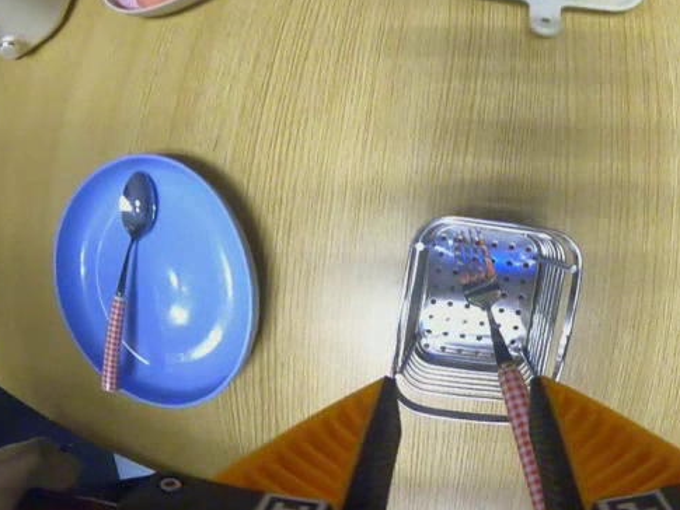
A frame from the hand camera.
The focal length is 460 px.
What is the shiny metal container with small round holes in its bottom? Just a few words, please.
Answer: A metal wire basket
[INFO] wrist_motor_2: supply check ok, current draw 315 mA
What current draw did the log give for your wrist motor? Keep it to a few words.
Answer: 315 mA
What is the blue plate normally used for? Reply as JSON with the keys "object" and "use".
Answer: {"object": "blue plate", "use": "holding or serving food"}
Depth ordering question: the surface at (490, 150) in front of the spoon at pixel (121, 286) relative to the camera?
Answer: yes
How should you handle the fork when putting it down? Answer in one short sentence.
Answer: Keep a firm grip on the handle and lower it gently so the prongs don't catch on anything.
